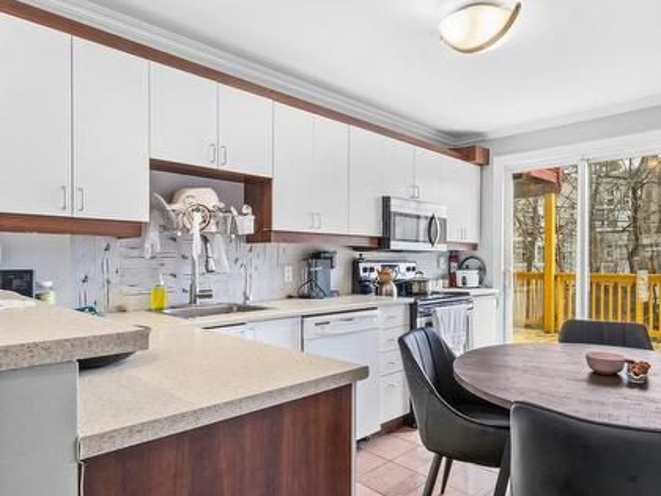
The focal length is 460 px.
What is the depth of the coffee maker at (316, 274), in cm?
335.0
